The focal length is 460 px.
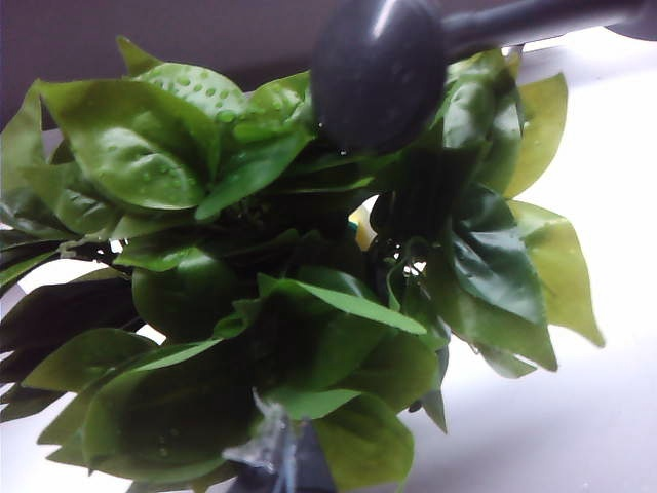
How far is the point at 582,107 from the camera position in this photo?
639 mm

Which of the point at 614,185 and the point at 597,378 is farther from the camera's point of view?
the point at 614,185

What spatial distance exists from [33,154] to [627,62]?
0.80 metres

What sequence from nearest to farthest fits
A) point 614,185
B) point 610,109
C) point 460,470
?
1. point 460,470
2. point 614,185
3. point 610,109

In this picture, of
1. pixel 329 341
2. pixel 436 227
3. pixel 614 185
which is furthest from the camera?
pixel 614 185

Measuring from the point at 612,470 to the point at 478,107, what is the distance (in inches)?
12.26

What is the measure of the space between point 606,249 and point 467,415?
0.795 ft

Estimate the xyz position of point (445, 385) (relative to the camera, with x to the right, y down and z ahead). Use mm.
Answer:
(90, 115, 391)

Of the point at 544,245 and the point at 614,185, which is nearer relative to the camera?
the point at 544,245

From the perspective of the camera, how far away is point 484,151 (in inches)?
7.08

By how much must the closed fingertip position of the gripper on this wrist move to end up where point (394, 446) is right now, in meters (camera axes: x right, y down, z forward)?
(0.028, 0.026, 0.056)

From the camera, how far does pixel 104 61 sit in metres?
0.53

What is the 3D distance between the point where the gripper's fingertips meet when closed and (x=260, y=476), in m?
0.02

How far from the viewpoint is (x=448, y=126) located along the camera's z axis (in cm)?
18.9

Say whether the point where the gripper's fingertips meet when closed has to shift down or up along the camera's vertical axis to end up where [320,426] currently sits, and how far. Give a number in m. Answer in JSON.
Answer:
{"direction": "down", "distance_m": 0.023}

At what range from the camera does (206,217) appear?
6.98 inches

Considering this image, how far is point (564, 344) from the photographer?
41.4cm

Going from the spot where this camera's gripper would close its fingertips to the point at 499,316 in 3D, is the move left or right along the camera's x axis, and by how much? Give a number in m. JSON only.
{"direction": "right", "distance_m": 0.070}

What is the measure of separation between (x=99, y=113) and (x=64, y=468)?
305 millimetres

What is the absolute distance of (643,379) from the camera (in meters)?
0.39

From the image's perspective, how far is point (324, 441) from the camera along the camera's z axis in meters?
0.16

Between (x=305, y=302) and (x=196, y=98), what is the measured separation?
0.09 m

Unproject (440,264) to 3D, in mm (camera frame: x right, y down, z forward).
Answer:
(42, 7, 189)

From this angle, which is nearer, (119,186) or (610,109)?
(119,186)

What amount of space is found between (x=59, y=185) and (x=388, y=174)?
14.1 cm

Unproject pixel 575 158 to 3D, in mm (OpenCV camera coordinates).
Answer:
(290, -109, 571)

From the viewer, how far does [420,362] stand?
159 mm
